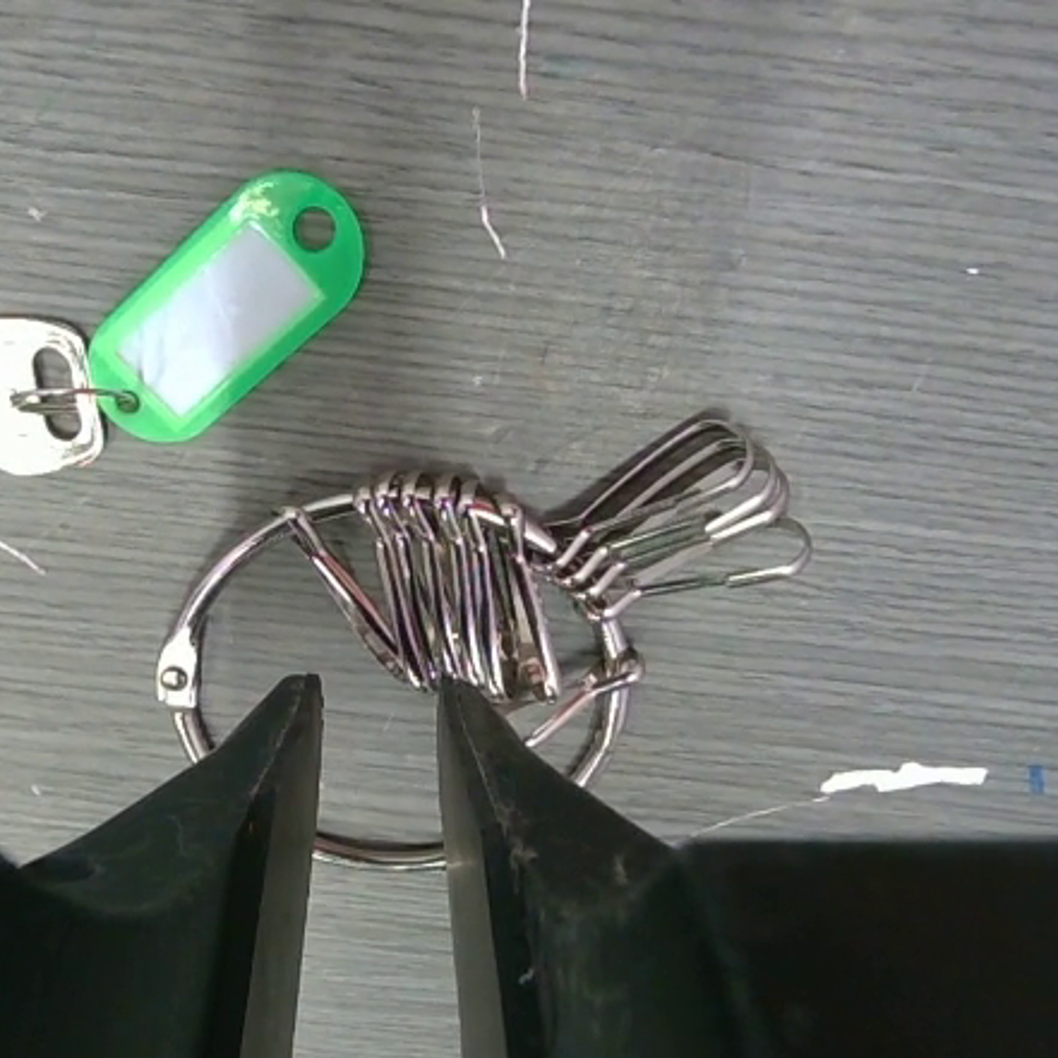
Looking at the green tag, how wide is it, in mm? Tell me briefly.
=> Roughly 22 millimeters.
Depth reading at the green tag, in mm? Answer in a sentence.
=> Its depth is about 139 millimeters.
